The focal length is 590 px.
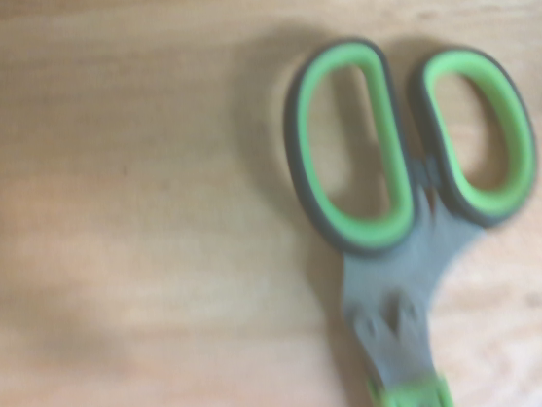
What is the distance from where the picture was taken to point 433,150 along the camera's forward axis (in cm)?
18.1

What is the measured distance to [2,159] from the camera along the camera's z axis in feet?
0.62

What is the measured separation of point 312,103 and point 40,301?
0.11 meters

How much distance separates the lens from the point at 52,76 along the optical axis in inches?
7.59

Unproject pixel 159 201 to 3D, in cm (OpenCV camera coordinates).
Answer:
(-3.6, -0.1, 19.1)

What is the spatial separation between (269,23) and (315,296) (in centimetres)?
9.1

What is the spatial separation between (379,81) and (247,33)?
0.05 meters

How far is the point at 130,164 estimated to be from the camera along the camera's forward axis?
0.627ft

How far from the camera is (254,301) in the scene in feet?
0.62

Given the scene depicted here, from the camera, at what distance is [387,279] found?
17.2 centimetres

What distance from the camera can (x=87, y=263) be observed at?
7.41 inches

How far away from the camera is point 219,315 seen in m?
0.19

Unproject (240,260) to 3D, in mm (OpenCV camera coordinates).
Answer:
(-10, 19, 191)

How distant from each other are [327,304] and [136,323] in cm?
6.1

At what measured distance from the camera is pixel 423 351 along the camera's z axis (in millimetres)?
169

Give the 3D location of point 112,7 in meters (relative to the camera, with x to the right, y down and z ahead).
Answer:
(-0.052, -0.065, 0.195)

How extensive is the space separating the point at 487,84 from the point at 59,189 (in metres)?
0.14

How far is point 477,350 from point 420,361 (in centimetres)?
2.8
